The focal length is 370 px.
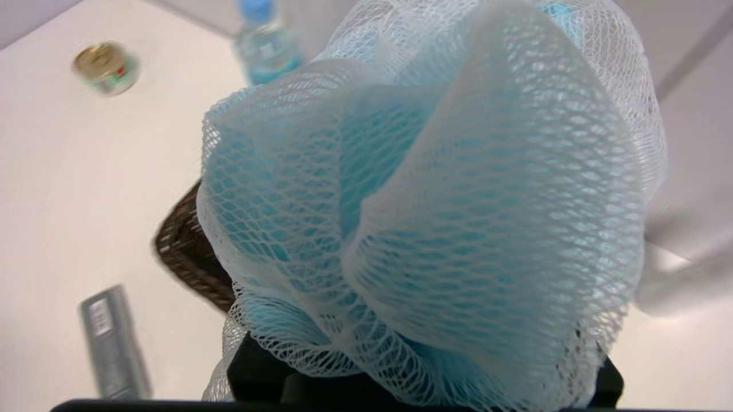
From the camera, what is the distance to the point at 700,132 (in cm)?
30.1

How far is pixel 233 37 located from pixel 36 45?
0.304m

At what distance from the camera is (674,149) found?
322 mm

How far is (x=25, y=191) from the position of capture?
0.453 meters

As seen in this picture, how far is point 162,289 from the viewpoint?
0.399 metres

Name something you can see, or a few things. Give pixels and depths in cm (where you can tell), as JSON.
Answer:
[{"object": "pouf", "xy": [436, 195]}, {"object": "basket", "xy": [189, 252], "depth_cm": 27.5}]

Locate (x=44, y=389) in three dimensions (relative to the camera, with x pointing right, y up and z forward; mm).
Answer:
(-307, -169, 350)

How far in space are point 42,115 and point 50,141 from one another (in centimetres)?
5.4

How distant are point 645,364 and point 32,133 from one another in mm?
785

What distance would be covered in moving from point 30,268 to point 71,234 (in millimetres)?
50

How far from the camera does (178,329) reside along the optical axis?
0.380 m

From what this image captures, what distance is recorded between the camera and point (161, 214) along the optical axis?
0.443m

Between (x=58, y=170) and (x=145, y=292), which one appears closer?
(x=145, y=292)

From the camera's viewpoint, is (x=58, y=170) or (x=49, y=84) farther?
(x=49, y=84)

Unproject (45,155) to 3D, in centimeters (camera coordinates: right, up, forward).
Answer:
(-42.0, 7.2, 48.0)

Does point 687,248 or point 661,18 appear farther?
point 687,248

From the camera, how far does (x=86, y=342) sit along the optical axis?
1.216 feet

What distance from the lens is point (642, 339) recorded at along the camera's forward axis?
386 millimetres
